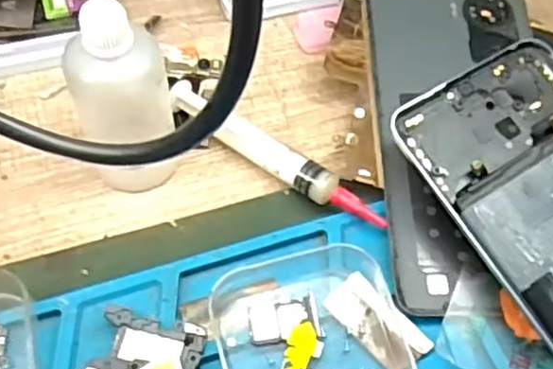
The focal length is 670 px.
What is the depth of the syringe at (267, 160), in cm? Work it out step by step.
Endpoints: (169, 90), (386, 228)
Physical size ≈ 10.6 cm
Size in pixels = √((386 - 169)² + (228 - 90)²) = 257 px
Distance = focal length × physical size / size in pixels = 670 × 10.6 / 257 = 27.6 cm
